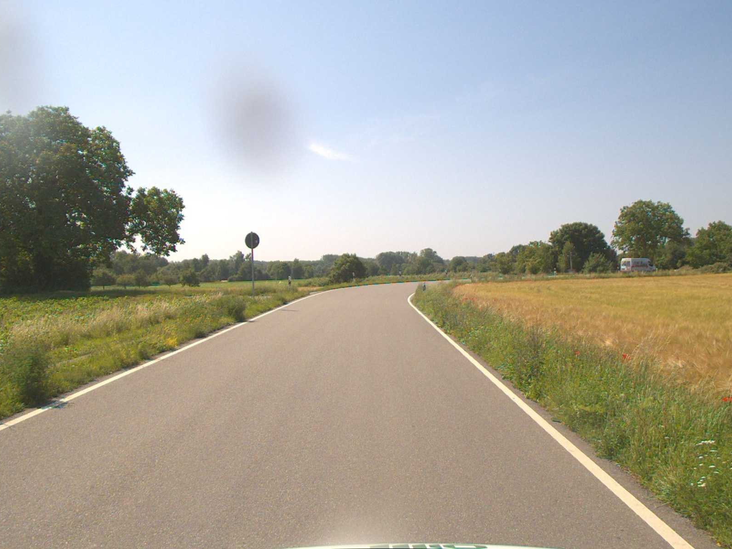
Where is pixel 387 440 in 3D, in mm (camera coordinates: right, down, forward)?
(195, 1458, 6818)

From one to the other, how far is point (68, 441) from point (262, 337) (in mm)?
10053

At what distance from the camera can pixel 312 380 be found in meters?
10.6

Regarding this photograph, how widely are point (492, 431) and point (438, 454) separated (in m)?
0.97

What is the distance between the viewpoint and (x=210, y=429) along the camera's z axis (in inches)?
289

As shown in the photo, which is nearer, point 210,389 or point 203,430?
point 203,430

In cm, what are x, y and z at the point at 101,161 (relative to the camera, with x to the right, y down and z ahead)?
(-2329, -950, 6571)

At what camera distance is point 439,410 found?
819cm

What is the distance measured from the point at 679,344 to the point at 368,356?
5326 millimetres

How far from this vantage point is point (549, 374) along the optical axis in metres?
9.55

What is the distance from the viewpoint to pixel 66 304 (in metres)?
47.6

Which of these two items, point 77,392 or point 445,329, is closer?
point 77,392

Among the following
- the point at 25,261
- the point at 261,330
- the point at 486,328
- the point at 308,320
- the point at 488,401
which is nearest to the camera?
the point at 488,401

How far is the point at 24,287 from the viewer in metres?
61.4

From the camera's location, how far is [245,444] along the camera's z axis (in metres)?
6.63

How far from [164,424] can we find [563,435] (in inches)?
159

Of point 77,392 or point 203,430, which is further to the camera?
point 77,392

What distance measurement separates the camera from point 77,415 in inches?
320

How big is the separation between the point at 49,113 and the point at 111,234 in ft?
34.6

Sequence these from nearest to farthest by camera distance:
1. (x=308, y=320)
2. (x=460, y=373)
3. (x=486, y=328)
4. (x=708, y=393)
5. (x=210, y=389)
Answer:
1. (x=708, y=393)
2. (x=210, y=389)
3. (x=460, y=373)
4. (x=486, y=328)
5. (x=308, y=320)

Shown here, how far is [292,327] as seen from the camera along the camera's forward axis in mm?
19706

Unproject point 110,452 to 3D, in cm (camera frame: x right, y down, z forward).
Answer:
(-219, 146, 641)

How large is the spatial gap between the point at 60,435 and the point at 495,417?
432 centimetres
